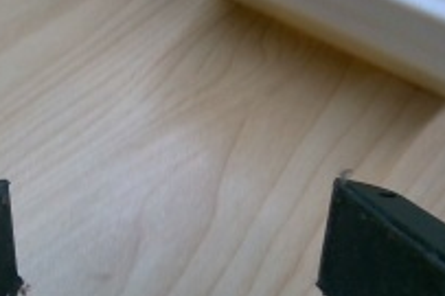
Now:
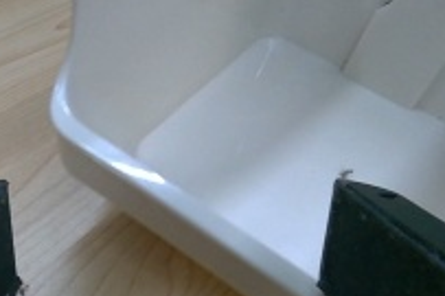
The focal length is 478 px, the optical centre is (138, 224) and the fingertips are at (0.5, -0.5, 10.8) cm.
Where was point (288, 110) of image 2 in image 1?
out of view
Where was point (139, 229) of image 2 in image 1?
[242, 11]
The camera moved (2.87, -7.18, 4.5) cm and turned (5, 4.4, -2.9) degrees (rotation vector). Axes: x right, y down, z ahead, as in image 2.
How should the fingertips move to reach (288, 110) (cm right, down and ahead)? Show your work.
Match in image 1: out of view, so can't triangulate
Depth by eye ~ 21.4 cm
Right of the camera = (x - centre x) * depth / focal length = (288 - 138) * 21.4 / 478 = 6.7 cm
Down from the camera = (y - centre y) * depth / focal length = (110 - 224) * 21.4 / 478 = -5.1 cm
From the fingertips = (right, down, depth) - fingertips = (6.7, -5.1, 21.4) - (0.5, -0.5, 10.8) = (6.2, -4.6, 10.6) cm
Between the fingers? no
